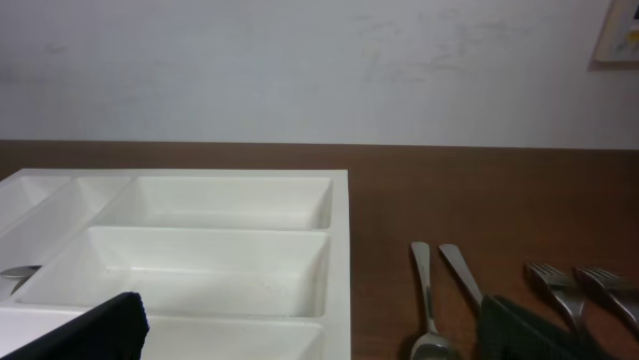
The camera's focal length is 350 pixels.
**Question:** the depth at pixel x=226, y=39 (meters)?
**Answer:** around 0.557 m

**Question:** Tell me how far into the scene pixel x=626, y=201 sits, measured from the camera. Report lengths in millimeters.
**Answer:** around 451 mm

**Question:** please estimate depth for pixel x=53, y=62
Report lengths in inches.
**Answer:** around 23.8 in

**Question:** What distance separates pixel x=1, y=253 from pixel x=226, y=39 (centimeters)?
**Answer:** around 41.0 cm

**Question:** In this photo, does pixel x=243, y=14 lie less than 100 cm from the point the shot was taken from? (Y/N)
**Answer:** Y

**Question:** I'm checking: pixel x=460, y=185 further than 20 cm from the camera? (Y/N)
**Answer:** Y

